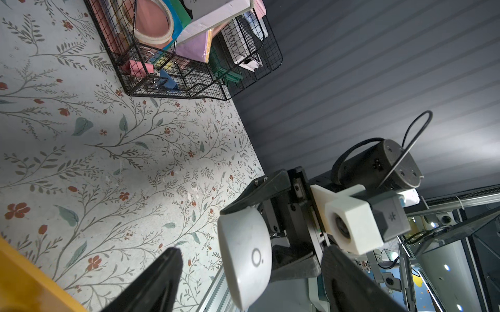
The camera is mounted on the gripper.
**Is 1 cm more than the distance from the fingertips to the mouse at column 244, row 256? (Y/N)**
N

